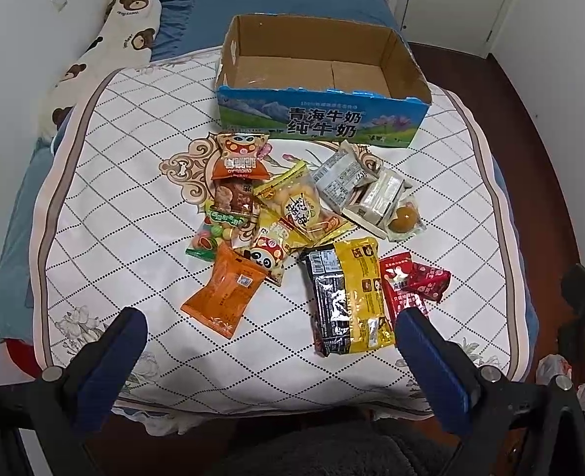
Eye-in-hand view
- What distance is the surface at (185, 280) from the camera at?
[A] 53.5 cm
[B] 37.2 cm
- [B]
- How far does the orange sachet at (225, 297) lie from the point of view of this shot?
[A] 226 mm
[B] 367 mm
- [B]
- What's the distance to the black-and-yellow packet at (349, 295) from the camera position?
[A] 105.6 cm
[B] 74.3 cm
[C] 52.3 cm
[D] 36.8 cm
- [D]
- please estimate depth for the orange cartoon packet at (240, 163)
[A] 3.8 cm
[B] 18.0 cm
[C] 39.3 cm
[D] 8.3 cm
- [C]
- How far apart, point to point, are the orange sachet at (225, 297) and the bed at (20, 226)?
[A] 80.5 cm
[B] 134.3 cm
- [A]
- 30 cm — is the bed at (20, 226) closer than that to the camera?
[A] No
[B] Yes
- [A]
